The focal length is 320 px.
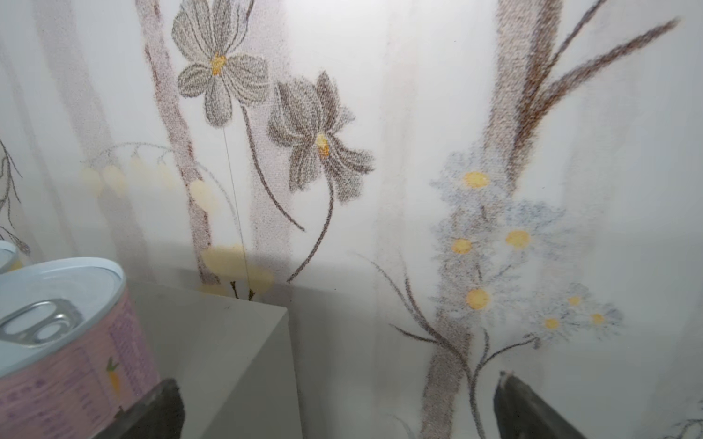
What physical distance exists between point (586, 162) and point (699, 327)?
0.474 ft

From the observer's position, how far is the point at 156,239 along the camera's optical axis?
362 mm

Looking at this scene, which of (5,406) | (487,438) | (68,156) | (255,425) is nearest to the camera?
(5,406)

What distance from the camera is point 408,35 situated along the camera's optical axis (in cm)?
22.2

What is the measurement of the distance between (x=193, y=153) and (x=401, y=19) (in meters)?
0.219

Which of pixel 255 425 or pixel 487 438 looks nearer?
pixel 255 425

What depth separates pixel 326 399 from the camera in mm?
374

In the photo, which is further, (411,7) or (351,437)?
(351,437)

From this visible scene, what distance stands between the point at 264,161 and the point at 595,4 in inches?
9.90

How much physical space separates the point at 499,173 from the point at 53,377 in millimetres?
263

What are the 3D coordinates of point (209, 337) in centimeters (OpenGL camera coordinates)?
(-8.7, -6.7, -19.1)

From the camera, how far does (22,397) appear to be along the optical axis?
0.099 metres

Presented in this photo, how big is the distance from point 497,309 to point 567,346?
0.061m

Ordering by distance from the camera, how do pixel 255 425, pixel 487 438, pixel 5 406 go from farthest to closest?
pixel 487 438 > pixel 255 425 > pixel 5 406

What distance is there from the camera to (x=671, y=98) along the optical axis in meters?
0.197

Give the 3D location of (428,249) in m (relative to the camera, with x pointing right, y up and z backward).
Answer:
(0.066, -0.024, -0.276)

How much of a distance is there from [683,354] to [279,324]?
0.300 m

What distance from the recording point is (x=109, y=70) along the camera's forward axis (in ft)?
0.974

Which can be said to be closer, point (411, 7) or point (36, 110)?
point (411, 7)

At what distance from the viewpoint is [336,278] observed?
0.313 metres

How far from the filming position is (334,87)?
248 mm

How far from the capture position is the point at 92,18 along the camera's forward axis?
0.281 m

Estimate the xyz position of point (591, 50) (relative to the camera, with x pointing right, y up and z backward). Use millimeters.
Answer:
(145, 97, -199)
